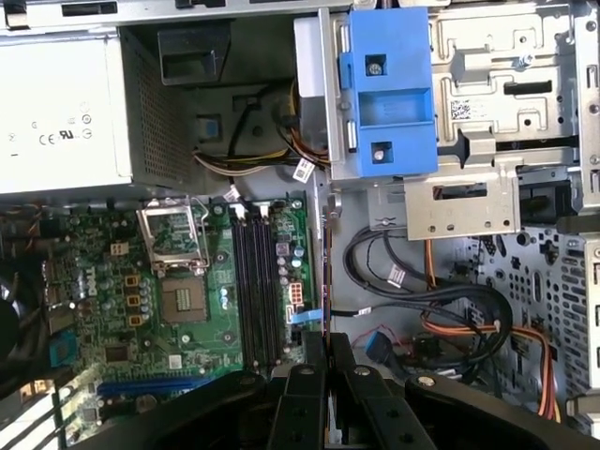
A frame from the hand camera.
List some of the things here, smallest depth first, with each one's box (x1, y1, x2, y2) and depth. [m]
1. blue plastic drive bracket: [338, 8, 438, 177], 0.182 m
2. black cable bundle: [343, 228, 513, 369], 0.279 m
3. green motherboard: [44, 198, 319, 443], 0.343 m

